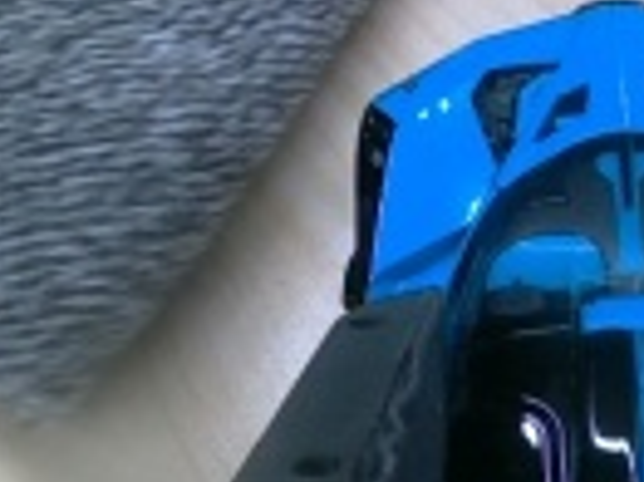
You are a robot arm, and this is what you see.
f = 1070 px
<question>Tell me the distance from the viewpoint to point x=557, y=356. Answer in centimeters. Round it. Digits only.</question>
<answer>9</answer>
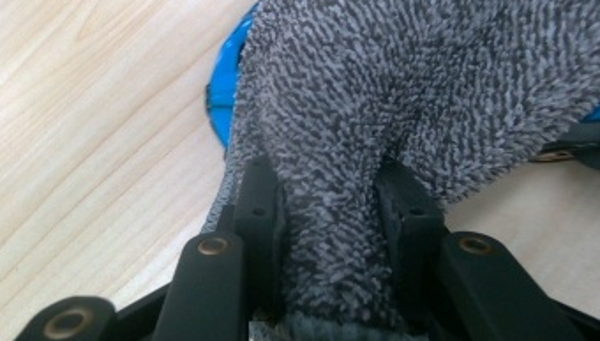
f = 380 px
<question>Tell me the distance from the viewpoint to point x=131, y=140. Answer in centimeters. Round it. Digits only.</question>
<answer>16</answer>
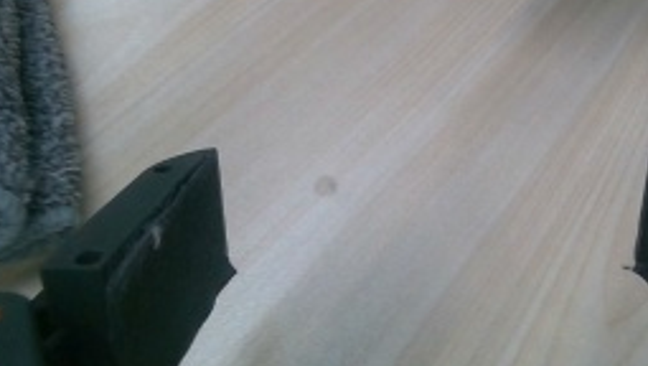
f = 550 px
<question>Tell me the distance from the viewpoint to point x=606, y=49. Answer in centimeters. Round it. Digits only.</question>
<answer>18</answer>
